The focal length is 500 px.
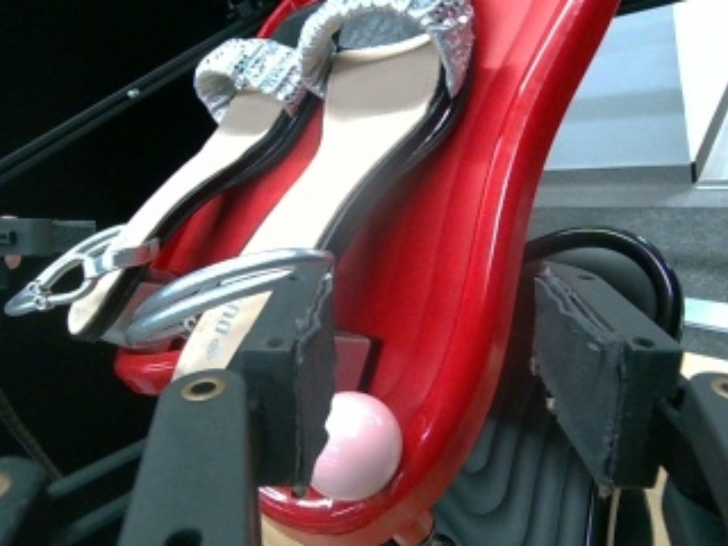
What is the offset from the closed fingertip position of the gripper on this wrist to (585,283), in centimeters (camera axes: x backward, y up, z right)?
(1.9, 0.4, 2.7)

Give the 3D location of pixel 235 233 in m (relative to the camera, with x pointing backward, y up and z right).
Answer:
(-0.304, 0.024, -0.077)

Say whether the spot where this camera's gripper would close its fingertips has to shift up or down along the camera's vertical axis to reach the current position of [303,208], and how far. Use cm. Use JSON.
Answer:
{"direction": "up", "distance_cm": 3.2}

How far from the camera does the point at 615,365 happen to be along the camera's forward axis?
0.235ft

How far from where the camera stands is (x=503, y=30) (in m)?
0.204

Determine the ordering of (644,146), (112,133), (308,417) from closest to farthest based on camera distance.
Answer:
(308,417) → (112,133) → (644,146)

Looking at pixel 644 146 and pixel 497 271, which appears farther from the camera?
pixel 644 146

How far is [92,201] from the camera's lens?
4.100ft

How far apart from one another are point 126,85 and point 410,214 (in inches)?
50.44

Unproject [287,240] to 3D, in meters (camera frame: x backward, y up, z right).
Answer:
(-0.188, 0.012, -0.028)

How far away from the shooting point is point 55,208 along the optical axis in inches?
47.50

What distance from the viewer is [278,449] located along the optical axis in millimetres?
73

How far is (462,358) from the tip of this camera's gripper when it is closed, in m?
0.055

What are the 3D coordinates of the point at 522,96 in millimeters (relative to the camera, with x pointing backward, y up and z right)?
(-179, 65, 59)

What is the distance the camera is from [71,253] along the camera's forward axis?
0.263m

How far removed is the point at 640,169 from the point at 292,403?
1.875 meters

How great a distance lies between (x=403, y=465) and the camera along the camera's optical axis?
0.530ft

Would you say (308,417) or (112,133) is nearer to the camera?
(308,417)

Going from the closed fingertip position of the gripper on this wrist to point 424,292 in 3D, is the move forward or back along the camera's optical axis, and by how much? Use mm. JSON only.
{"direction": "forward", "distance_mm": 73}

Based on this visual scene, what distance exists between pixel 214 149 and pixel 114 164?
1100 millimetres

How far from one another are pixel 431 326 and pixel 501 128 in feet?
0.256

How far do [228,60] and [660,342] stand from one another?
284 millimetres

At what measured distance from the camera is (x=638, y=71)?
4.707 ft

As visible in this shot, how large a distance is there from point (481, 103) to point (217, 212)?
19.5cm

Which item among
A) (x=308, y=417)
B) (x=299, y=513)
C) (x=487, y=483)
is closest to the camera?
(x=308, y=417)

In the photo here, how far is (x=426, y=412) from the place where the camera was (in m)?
0.162
